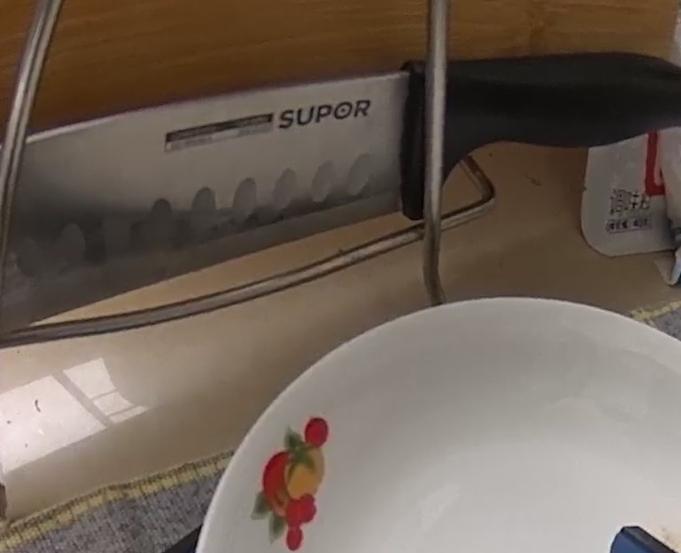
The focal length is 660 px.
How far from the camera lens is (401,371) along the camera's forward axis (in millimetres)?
160

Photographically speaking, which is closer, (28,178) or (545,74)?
(28,178)

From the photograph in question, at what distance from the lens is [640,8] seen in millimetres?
192

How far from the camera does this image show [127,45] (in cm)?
11.6

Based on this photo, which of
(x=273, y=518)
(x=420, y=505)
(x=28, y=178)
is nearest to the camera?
(x=28, y=178)

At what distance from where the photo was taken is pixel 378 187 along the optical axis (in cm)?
16.6

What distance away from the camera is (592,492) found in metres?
0.164

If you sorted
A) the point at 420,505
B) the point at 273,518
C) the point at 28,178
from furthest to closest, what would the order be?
the point at 420,505, the point at 273,518, the point at 28,178

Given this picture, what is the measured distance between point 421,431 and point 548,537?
4.5 centimetres

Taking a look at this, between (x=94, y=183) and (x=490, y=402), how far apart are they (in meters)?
0.111

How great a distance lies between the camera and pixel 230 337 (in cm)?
19.5

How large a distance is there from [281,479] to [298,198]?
64 millimetres

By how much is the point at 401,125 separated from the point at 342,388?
6.4 centimetres

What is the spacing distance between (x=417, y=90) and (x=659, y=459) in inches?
4.76

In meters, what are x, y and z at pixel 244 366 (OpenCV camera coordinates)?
(-0.028, 0.026, 0.189)

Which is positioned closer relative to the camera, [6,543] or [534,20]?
[6,543]

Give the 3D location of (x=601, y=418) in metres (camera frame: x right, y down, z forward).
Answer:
(0.072, 0.039, 0.170)

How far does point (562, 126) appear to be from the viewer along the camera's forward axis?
173 mm

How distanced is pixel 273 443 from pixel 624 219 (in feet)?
0.619

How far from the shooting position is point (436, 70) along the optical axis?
134 millimetres

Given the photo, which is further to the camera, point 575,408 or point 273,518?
point 575,408

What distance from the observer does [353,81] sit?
13.7 centimetres

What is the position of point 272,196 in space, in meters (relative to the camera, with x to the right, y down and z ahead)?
(-0.016, -0.018, 0.149)
